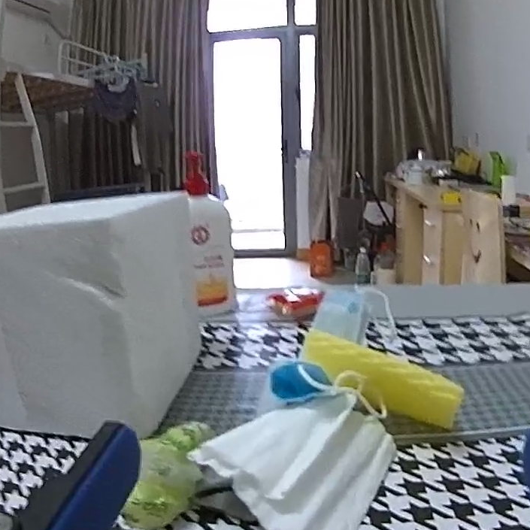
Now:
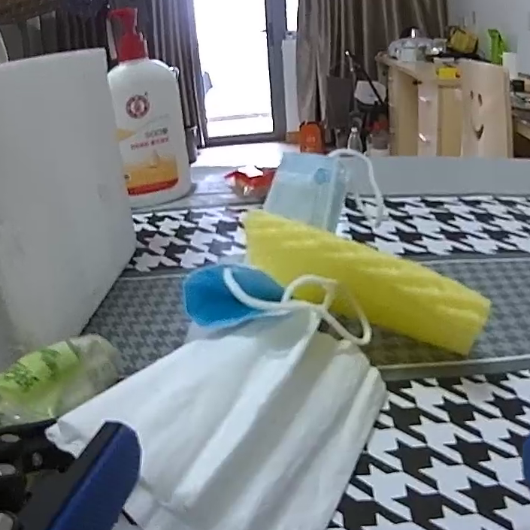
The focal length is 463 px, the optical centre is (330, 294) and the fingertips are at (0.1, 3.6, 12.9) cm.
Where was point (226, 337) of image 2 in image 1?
[296, 408]
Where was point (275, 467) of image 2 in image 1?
[330, 483]
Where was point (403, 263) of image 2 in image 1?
[409, 366]
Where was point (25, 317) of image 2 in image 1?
[142, 391]
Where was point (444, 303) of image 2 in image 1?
[434, 389]
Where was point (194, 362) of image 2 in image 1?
[278, 421]
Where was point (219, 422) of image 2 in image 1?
[295, 455]
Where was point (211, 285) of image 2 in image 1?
[287, 376]
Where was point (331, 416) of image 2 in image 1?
[363, 457]
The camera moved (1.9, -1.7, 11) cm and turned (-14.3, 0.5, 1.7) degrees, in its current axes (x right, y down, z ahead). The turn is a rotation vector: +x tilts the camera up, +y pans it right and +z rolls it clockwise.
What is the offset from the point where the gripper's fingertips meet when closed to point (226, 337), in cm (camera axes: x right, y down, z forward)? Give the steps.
Same point in image 1: (296, 408)
Lens distortion: small
Corrected for the turn = (296, 408) rotated by (14.3, -0.5, -1.7) degrees = (295, 291)
Parallax in x = 295 - 226 = 69 px
Pixels from centre = 295 - 330 = -35 px
Depth = (focal length * move right - pixels from centre * move ahead) / parallax = (463 * 1.9 - (-35) * 11) / 69 = (879.7 - (-385)) / 69 = 1264.7 / 69 = 18.3 cm
Right of the camera = (x - centre x) * depth / focal length = (226 - 330) * 18.3 / 463 = -4.1 cm
Down from the camera = (y - centre y) * depth / focal length = (337 - 294) * 18.3 / 463 = 1.7 cm
Offset = (right, down, depth) - fingertips = (-4.1, 1.7, 18.3) - (0.1, 3.6, 12.9) = (-4.2, -1.9, 5.4) cm
Between the fingers? no
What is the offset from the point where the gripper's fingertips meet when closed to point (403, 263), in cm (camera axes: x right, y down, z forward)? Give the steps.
Same point in image 1: (409, 366)
Lens distortion: too large to triangulate
Estimated depth: about 18.2 cm
Right of the camera = (x - centre x) * depth / focal length = (403 - 330) * 18.2 / 463 = 2.9 cm
Down from the camera = (y - centre y) * depth / focal length = (263 - 294) * 18.2 / 463 = -1.2 cm
Offset = (right, down, depth) - fingertips = (2.9, -1.2, 18.2) - (0.1, 3.6, 12.9) = (2.8, -4.8, 5.3) cm
Between the fingers? no
